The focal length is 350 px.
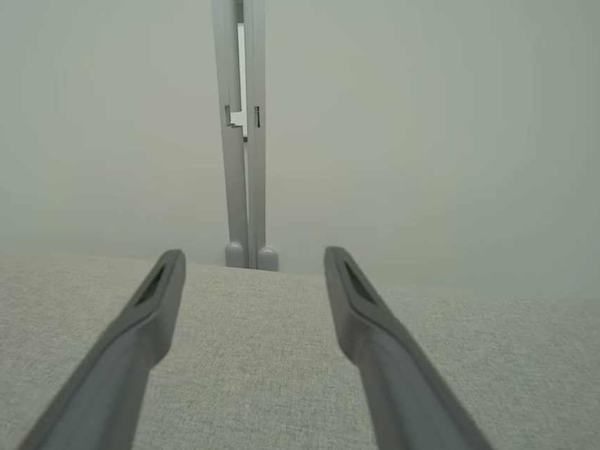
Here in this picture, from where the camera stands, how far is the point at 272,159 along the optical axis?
60.5cm

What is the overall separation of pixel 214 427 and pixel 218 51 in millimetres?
541

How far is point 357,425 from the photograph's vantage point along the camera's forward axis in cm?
20.1

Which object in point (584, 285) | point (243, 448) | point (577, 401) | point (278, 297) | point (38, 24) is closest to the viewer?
point (243, 448)

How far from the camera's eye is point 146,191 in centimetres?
65.4

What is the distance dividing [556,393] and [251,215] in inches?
19.77

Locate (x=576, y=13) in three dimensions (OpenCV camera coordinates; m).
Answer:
(0.360, -0.277, 0.504)

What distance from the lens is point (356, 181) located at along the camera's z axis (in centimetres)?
61.0

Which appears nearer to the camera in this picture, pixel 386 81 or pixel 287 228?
pixel 386 81

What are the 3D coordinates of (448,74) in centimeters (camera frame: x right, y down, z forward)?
(21.0, -21.6, 54.0)

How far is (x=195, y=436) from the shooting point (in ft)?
0.598

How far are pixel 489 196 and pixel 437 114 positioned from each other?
0.159m

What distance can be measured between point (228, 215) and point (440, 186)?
0.368 metres

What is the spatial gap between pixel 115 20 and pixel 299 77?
12.71 inches

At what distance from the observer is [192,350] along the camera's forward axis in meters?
0.241

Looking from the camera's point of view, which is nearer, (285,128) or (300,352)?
(300,352)

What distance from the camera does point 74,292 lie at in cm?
30.0

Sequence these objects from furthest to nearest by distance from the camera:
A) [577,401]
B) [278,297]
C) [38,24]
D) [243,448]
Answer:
[38,24]
[278,297]
[577,401]
[243,448]

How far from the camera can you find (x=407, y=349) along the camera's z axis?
7.8 centimetres

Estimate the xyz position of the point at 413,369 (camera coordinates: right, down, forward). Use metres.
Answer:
(0.022, 0.029, 0.073)

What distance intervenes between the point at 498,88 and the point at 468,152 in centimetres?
9.4

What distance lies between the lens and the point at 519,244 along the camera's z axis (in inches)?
25.12
